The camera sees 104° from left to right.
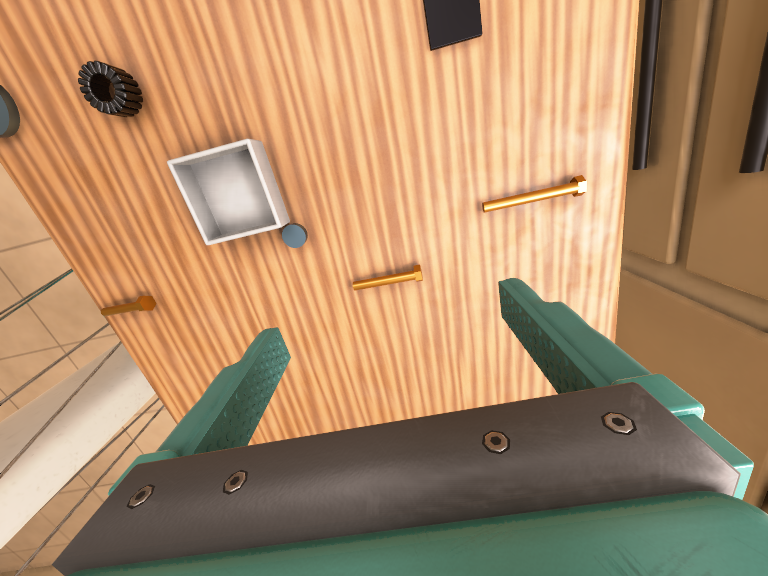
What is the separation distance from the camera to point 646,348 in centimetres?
74.1

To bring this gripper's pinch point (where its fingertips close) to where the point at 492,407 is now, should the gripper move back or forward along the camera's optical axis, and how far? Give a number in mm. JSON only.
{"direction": "back", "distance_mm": 91}

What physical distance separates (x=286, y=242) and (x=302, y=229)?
0.085ft

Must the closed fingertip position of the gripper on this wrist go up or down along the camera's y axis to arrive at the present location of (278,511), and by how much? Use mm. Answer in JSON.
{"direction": "down", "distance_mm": 21}

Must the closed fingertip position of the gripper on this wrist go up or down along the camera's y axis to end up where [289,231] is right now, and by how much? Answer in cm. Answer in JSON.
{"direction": "up", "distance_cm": 8.3}

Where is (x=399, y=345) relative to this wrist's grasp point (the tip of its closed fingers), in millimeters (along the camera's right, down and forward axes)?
(20, 64, 272)

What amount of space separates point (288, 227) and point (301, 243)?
23 mm

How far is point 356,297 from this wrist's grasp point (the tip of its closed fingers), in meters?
0.246

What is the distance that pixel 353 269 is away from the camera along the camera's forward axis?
38.0 centimetres

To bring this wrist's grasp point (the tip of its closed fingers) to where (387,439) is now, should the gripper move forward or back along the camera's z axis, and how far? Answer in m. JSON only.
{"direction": "back", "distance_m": 0.093}

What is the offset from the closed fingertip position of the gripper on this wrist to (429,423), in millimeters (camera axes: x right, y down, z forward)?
(7, 10, -91)

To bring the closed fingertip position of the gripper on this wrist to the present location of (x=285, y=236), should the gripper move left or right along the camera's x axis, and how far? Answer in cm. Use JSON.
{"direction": "left", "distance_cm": 11.9}

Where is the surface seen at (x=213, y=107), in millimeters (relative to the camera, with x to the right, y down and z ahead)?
(-178, -188, 312)

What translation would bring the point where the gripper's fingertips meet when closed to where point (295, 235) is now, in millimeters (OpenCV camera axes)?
(-107, -79, 201)

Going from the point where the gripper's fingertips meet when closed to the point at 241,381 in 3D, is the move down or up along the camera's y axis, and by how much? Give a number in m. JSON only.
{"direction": "down", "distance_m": 0.019}

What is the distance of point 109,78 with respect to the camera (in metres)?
0.282

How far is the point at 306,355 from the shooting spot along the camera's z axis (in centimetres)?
43.1

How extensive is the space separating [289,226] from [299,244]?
2.3cm

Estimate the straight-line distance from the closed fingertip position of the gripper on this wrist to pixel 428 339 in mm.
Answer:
280

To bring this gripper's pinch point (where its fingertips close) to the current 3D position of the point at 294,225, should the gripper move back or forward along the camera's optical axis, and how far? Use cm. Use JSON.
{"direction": "forward", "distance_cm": 19.7}
